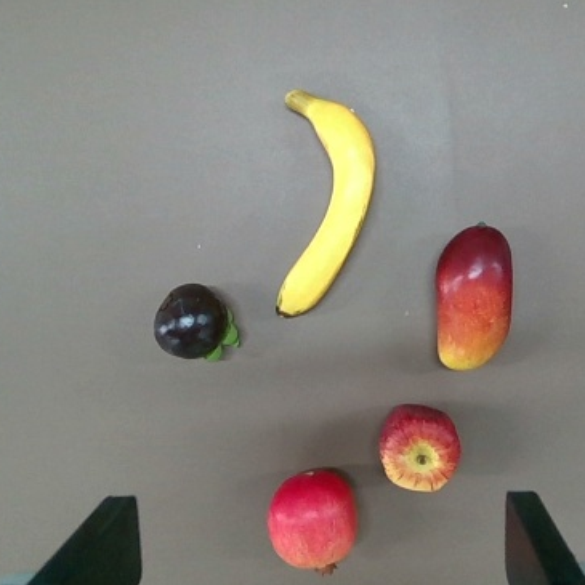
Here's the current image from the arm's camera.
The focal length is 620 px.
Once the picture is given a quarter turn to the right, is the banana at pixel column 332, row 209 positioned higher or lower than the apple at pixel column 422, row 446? Higher.
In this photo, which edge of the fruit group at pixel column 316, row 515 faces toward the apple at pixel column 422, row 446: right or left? Right.
